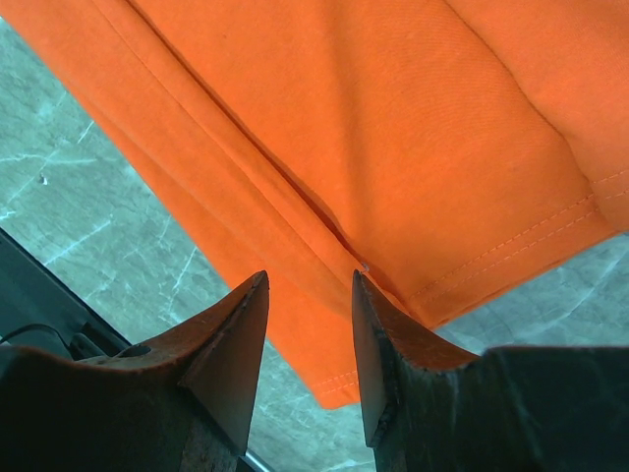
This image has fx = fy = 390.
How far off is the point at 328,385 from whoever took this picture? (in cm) 22.3 cm from the camera.
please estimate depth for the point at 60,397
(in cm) Roughly 3.9 cm from the viewpoint.
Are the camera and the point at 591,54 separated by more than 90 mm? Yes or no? Yes.
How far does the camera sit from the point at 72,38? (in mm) Its depth is about 197 mm.
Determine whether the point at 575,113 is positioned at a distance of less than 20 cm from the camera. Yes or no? Yes.
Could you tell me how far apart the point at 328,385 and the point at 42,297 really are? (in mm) It comes to 245 mm.
